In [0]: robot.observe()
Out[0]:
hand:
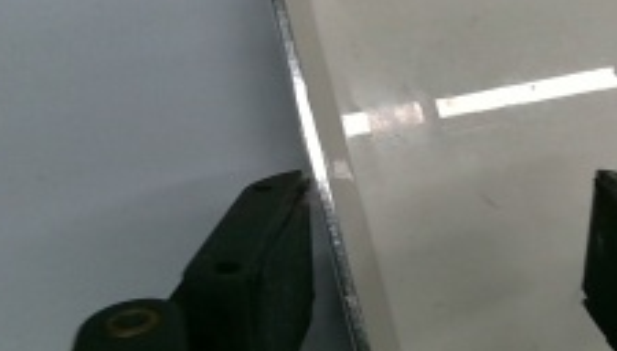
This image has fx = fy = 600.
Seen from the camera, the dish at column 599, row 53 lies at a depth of 13.1 centimetres.
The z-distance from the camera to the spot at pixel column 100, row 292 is 12.1 centimetres.
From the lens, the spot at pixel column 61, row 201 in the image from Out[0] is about 12.7 centimetres away.
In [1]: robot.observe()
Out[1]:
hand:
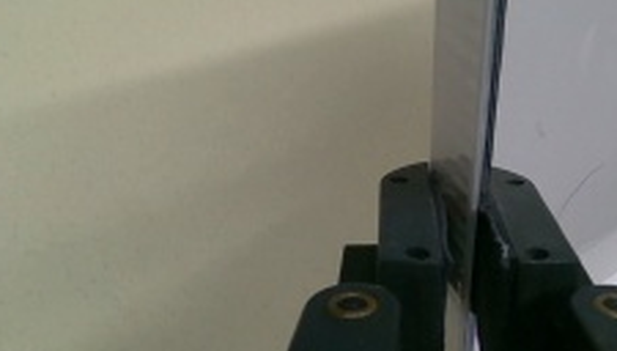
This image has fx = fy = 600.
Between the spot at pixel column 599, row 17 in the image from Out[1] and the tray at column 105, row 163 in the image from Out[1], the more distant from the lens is the tray at column 105, row 163 in the image from Out[1].
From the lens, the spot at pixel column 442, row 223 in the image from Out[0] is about 12.2 centimetres away.
